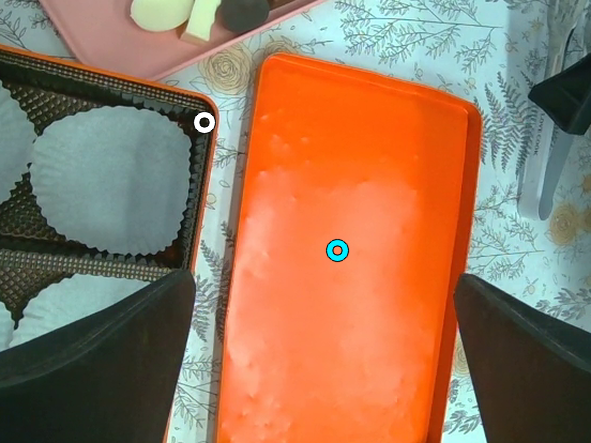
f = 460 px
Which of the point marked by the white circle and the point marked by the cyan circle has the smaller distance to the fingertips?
The point marked by the white circle is the closer one.
